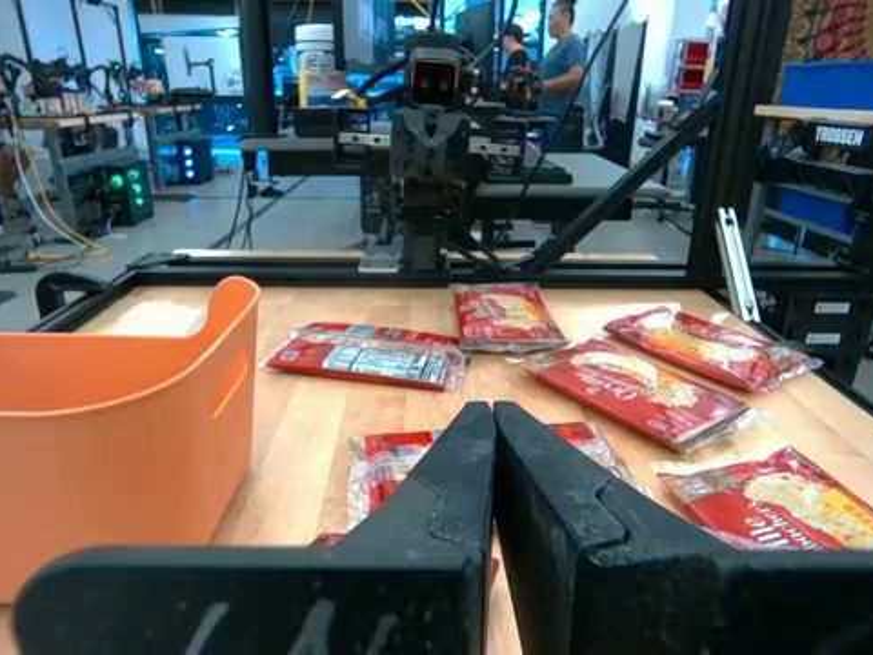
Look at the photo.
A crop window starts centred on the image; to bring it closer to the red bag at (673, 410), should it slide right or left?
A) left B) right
B) right
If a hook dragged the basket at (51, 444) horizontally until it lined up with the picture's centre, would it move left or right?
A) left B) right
B) right
